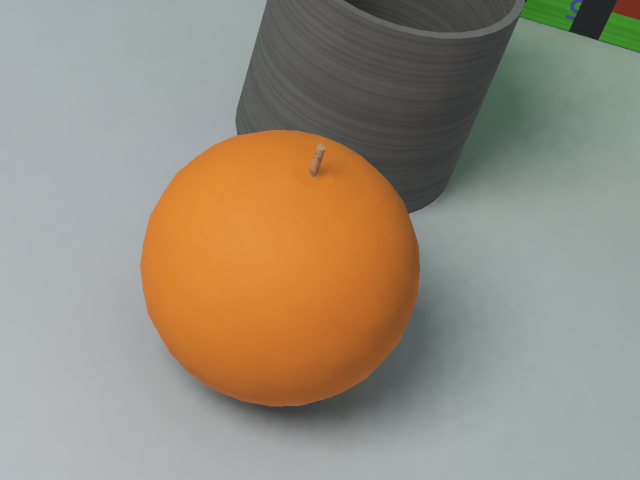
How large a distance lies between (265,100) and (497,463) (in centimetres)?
14.8

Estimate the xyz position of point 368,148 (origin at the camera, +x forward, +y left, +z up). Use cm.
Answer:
(49.5, -1.6, 3.1)

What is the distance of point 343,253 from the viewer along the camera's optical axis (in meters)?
0.399

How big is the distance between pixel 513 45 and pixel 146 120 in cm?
17.6

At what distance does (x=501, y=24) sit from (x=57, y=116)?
158 millimetres

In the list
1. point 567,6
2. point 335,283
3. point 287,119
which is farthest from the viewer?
point 567,6

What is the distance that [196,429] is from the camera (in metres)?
0.433

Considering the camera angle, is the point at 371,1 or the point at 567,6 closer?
the point at 371,1

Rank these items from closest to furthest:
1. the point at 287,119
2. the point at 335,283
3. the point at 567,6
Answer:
the point at 335,283, the point at 287,119, the point at 567,6

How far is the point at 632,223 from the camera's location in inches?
21.81

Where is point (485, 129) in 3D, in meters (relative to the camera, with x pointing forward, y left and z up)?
(0.572, -0.064, 0.043)

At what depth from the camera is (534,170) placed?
562 millimetres

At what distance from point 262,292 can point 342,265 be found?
23mm

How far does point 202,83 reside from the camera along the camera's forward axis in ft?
1.797

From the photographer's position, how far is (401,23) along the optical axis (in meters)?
0.553

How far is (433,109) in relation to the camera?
487 mm

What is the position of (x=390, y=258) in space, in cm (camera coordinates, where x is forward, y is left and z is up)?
(40.9, -2.0, -0.5)

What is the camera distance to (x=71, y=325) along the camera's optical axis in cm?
44.9

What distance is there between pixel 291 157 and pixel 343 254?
0.034 m

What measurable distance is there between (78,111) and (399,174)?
11.6cm

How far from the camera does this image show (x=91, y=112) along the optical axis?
0.520 m

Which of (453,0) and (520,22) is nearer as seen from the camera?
(453,0)

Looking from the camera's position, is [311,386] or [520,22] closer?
[311,386]
